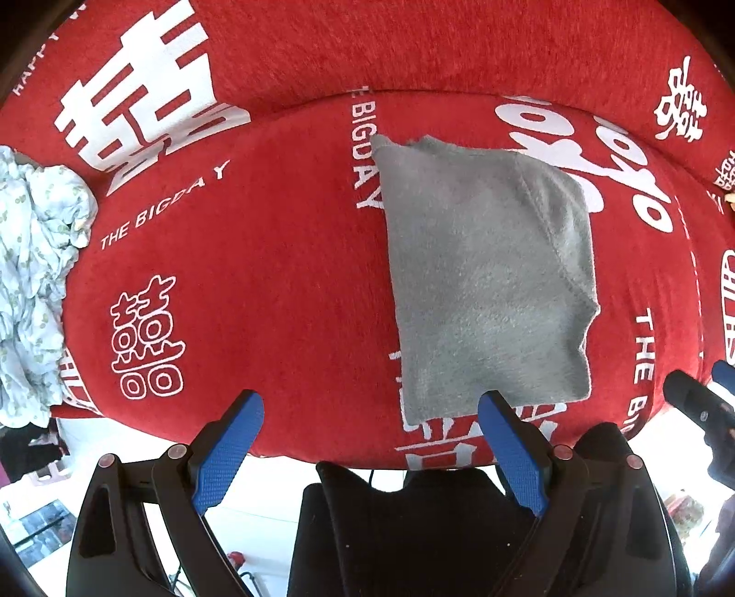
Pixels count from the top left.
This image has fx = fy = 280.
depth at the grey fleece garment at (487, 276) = 22.9 cm.
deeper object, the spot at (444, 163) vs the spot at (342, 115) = The spot at (342, 115).
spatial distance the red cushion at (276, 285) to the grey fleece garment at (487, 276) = 22.4 cm.
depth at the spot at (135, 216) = 33.2 cm.
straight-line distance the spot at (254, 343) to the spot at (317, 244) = 13.6 cm.
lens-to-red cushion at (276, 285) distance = 31.0 cm.
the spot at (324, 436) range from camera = 30.6 cm.
